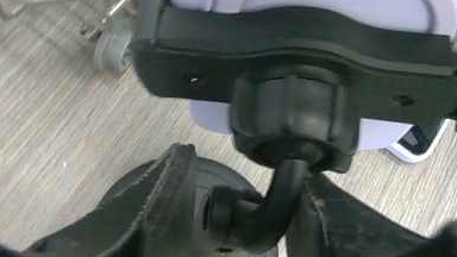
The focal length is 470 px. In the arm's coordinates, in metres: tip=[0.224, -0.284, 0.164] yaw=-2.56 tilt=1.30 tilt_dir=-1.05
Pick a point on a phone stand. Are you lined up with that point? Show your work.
Phone stand: pixel (306, 56)
Going straight down, the gripper lands at: (236, 157)
Error right in the image ≈ 0.002 m
Error up in the image ≈ 0.003 m
Image right, in the arm's axes = (cos(yaw), sin(yaw)) = (cos(-2.56), sin(-2.56)) = (-0.836, -0.549)
Image up, in the arm's axes = (-sin(yaw), cos(yaw)) = (0.549, -0.836)
Move = error right × image right + error up × image up = 0.002 × (-0.836, -0.549) + 0.003 × (0.549, -0.836) = (0.000, -0.004) m
Target = tip + move = (0.224, -0.284) + (0.000, -0.004) = (0.224, -0.288) m
Length of the move = √(0.000² + (-0.004)²) = 0.004 m
Lined up (within 0.02 m)? 0.004 < 0.02, so yes
